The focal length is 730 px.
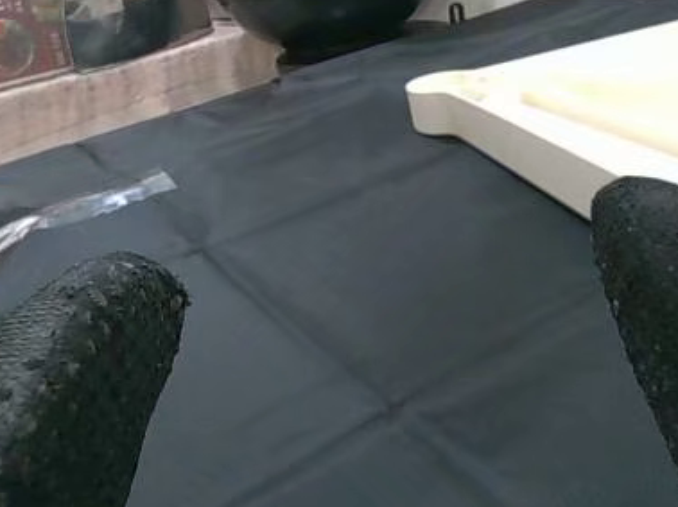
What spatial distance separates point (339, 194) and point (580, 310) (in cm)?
19.8

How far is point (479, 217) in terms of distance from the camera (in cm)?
40.0

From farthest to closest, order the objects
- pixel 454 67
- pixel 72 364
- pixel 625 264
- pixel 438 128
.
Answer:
pixel 454 67 → pixel 438 128 → pixel 625 264 → pixel 72 364

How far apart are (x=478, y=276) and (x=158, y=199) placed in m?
0.262

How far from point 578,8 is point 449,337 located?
66.1 cm

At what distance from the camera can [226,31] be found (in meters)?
1.300

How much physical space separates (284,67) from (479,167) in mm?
620

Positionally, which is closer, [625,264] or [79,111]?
[625,264]

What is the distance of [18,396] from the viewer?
0.067 m

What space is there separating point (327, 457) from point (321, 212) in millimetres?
210

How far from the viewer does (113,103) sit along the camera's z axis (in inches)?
46.82

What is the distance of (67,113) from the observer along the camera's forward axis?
45.62 inches

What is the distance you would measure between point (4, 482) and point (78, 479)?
11mm

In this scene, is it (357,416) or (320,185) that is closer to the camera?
(357,416)

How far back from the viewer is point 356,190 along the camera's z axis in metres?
0.462

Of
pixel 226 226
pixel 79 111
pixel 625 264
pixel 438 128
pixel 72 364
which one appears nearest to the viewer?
pixel 72 364

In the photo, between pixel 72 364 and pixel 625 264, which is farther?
pixel 625 264

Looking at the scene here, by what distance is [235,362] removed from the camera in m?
0.316

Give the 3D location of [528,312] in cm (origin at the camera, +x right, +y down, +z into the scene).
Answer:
(8.0, 2.4, 31.0)

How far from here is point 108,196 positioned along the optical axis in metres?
0.543

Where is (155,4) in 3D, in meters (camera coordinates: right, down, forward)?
(-0.315, -0.428, 1.232)

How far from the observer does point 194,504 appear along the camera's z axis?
0.247m

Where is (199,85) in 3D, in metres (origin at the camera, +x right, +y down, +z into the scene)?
(-0.239, -0.292, 1.250)
